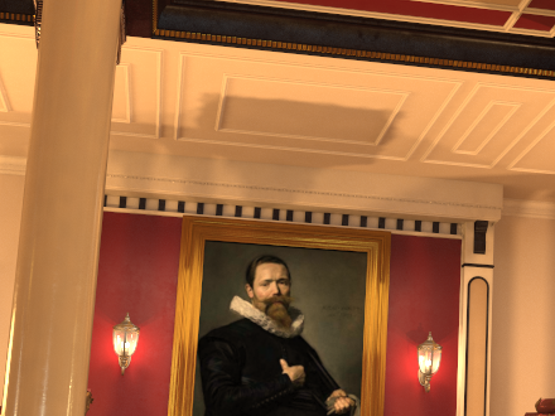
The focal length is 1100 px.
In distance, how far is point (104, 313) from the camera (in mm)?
12850

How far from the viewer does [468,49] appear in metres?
9.27

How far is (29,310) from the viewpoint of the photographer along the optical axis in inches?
185

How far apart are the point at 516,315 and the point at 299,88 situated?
4649 mm

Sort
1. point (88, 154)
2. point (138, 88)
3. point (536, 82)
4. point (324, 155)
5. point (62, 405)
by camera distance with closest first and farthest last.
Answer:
point (62, 405) < point (88, 154) < point (536, 82) < point (138, 88) < point (324, 155)

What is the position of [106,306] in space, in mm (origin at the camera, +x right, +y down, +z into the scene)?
(-1962, 1166, 12869)

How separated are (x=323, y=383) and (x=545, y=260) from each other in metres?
3.36

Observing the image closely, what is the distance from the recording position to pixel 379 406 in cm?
1284

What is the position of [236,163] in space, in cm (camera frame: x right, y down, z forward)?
(-47, -51, 1311)

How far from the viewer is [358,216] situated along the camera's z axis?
13.6 metres

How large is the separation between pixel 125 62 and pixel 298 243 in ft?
12.0

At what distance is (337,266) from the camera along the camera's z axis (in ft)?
43.6

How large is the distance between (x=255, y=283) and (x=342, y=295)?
3.49 feet

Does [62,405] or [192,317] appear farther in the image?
[192,317]

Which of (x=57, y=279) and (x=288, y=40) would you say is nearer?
(x=57, y=279)

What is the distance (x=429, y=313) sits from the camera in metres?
13.3

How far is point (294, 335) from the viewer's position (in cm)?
1299

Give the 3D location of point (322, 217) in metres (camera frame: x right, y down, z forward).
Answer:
(0.56, 0.13, 13.50)

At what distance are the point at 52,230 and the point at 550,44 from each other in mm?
5717

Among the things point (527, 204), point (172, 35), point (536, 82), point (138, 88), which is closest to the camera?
point (172, 35)

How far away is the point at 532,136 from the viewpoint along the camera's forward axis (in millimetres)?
11817

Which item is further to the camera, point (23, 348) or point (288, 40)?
point (288, 40)

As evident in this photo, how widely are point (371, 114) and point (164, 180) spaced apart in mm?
2805
